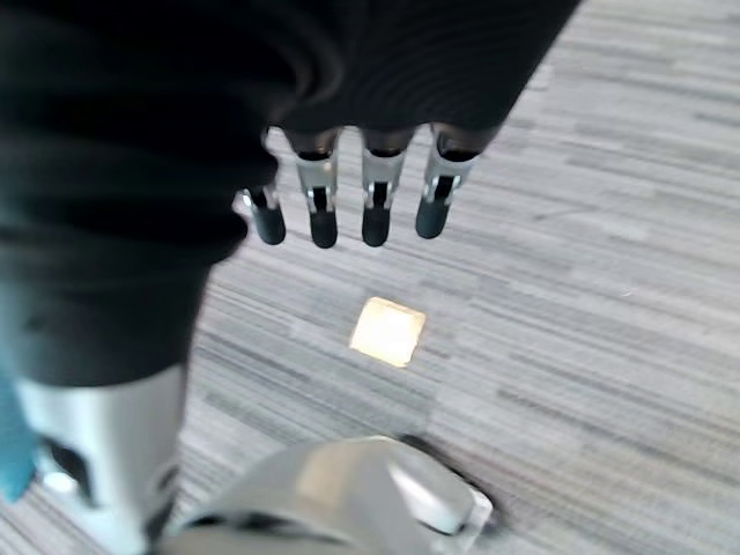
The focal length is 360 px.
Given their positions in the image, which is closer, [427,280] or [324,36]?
[324,36]

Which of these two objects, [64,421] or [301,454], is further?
[301,454]

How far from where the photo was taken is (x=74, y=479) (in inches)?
2.73

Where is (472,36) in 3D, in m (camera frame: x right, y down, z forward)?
(0.021, -0.045, 0.064)

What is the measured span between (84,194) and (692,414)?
28.97 inches

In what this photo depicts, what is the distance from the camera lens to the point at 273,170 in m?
0.07

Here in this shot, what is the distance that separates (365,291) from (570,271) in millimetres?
347

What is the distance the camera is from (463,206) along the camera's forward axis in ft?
2.22

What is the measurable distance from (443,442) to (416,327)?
0.608ft

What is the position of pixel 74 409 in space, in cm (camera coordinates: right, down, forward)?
(-4.9, 2.0, 6.4)

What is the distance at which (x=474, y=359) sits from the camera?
611 millimetres

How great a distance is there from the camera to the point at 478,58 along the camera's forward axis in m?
0.07

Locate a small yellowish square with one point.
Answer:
[389,332]

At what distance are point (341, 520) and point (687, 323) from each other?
0.64m

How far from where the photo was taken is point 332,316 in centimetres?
68.7

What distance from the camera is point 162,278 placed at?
0.06 meters

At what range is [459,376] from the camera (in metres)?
0.61

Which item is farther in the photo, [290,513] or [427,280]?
[427,280]
